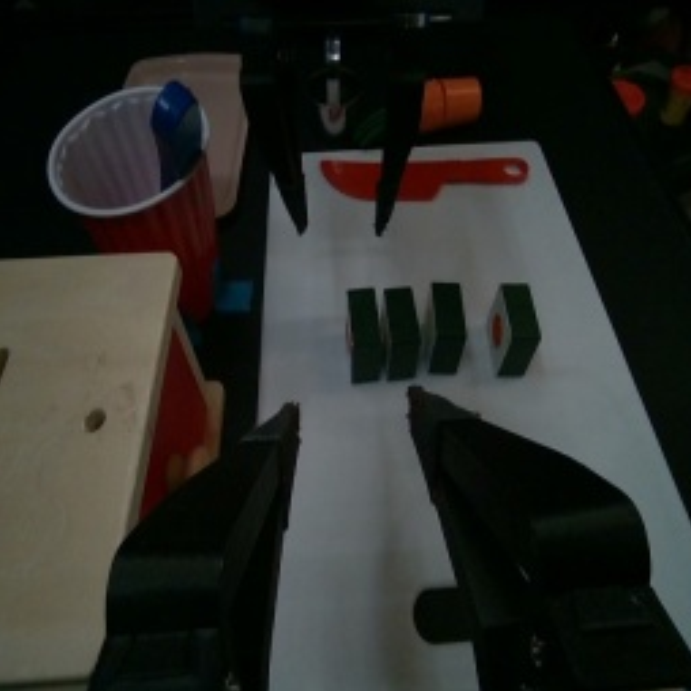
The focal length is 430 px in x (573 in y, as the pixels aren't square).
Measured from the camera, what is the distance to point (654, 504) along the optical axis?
0.900 ft

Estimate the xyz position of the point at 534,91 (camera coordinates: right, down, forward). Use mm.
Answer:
(215, -218, 483)

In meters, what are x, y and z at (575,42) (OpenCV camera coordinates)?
(0.287, -0.285, 0.529)

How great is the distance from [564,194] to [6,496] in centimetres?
44.7

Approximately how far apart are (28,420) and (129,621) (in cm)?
15.4

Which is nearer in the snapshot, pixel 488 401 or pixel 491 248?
pixel 488 401

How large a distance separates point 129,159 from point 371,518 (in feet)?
0.84

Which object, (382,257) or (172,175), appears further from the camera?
(382,257)

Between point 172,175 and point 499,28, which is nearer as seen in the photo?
point 172,175

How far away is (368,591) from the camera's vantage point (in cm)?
25.4

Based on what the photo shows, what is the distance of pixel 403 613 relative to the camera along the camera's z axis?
0.25m

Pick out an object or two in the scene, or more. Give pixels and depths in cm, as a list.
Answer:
- cut sushi roll (433, 325): 29.2 cm
- red-handled knife (433, 175): 41.3 cm
- white board (556, 406): 30.6 cm

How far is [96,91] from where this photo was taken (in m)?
0.49

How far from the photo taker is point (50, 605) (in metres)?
0.15

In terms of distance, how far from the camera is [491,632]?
0.10 meters

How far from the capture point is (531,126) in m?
0.46

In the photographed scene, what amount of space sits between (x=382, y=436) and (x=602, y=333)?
0.19 metres

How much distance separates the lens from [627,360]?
0.32 m
